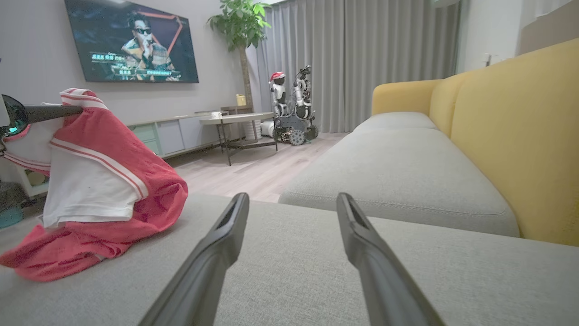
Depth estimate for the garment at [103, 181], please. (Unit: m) approximately 0.331 m
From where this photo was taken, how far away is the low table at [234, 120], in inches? approximately 85.0 in
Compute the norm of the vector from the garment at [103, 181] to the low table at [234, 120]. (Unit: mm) approximately 1935 mm
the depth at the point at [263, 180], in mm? approximately 1732 mm
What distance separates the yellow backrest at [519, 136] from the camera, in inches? approximately 20.0 in
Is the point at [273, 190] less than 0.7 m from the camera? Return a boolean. false
